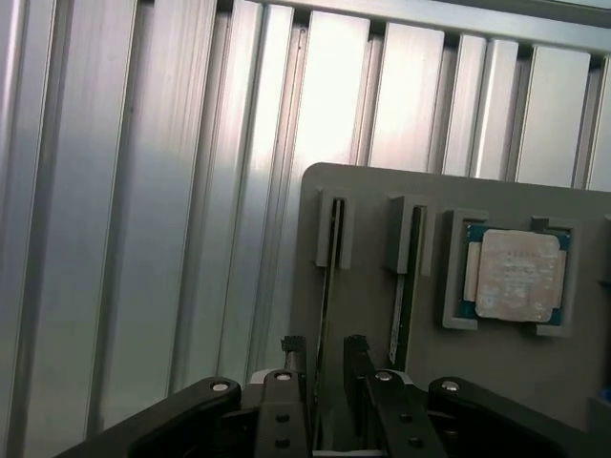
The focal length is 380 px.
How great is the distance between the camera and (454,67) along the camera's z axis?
0.200 metres

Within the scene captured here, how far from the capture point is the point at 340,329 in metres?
0.189

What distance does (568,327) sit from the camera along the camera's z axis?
0.599 feet

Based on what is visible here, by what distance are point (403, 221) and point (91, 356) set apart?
17.1 cm

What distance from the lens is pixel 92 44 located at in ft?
0.624

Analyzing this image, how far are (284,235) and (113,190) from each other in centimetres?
9.1

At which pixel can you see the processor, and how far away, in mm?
(516,278), 179 mm

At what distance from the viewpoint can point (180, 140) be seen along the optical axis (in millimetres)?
193

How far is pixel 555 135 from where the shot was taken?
199 mm

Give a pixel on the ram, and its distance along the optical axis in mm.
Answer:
(330,267), 169 mm

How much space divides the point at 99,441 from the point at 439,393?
0.080 m

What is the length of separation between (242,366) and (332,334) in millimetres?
51

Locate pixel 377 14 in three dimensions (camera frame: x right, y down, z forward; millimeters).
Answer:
(38, -115, 195)

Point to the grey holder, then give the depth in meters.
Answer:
(373, 324), 0.189 meters

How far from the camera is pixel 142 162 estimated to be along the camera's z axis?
0.630 feet

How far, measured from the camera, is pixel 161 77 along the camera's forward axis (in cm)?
19.2

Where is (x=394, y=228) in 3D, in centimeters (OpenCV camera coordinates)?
(4.3, -0.2, 17.9)
